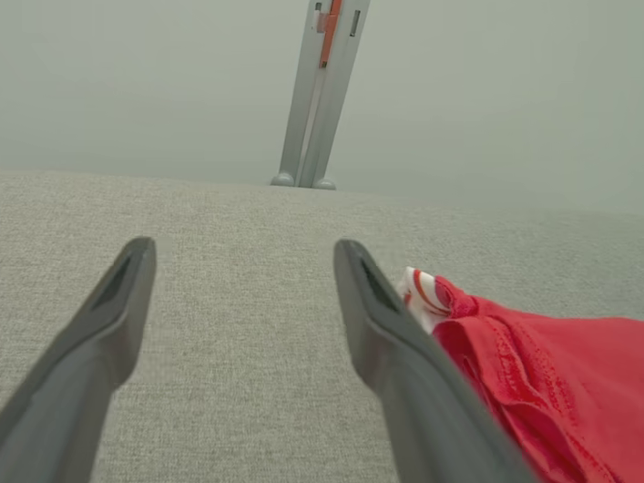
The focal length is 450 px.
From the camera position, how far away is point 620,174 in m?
0.93

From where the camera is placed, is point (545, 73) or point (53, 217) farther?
point (545, 73)

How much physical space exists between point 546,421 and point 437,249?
0.20 metres

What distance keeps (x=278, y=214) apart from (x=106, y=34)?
42.0cm

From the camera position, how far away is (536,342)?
0.22 m

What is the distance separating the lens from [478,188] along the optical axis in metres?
0.86

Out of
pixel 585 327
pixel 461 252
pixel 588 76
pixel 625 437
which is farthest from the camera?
pixel 588 76

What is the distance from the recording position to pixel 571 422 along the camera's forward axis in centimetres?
19.6

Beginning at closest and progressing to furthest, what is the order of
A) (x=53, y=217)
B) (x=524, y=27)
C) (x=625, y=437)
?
(x=625, y=437), (x=53, y=217), (x=524, y=27)

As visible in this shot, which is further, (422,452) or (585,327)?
(585,327)

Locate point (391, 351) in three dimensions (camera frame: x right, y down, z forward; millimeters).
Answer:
(12, 19, 83)

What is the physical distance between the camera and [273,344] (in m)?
0.24

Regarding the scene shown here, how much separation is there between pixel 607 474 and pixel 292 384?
125 millimetres

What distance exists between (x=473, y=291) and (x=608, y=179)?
741mm

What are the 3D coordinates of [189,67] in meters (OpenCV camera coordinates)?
(-0.191, -0.255, 0.623)

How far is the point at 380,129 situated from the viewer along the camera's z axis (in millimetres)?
747

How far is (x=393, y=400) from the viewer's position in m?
0.08

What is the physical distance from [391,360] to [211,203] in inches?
12.12

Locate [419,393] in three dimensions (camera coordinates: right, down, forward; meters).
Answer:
(0.015, 0.024, 0.076)

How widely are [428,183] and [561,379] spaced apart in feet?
2.11

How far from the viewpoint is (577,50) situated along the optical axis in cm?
75.6

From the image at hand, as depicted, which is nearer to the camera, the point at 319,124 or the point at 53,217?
the point at 53,217

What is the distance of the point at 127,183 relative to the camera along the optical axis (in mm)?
373
